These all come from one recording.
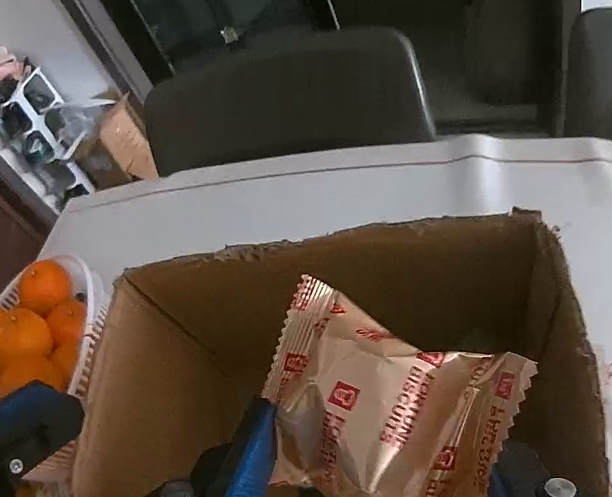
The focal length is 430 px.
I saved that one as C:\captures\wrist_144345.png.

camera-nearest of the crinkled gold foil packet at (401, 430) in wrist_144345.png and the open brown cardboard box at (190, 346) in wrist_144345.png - the crinkled gold foil packet
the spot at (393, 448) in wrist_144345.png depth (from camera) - 3.6 in
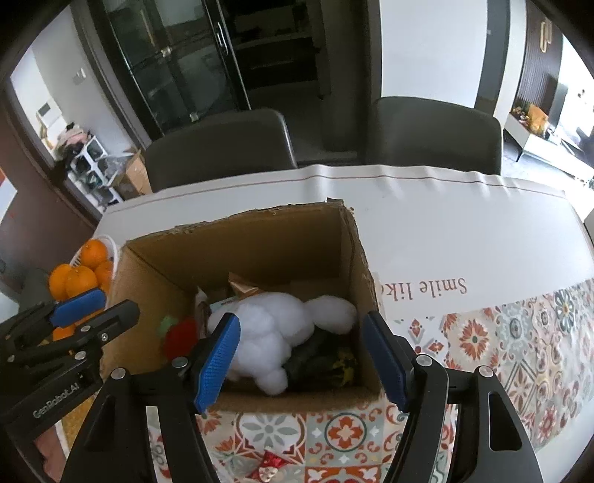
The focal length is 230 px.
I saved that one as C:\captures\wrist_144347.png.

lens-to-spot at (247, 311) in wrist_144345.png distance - 10.1 in
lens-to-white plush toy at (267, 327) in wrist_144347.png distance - 6.2 in
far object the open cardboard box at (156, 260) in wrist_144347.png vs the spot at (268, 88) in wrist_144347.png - the spot at (268, 88) in wrist_144347.png
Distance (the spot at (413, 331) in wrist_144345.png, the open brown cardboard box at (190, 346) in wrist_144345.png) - 6.1 in
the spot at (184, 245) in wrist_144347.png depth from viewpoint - 8.2 in
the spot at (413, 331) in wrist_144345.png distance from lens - 10.1 in
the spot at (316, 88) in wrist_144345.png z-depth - 17.9 in
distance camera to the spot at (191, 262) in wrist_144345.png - 8.9 in
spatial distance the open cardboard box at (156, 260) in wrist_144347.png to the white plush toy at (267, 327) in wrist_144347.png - 6.4 in
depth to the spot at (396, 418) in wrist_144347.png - 8.1 in
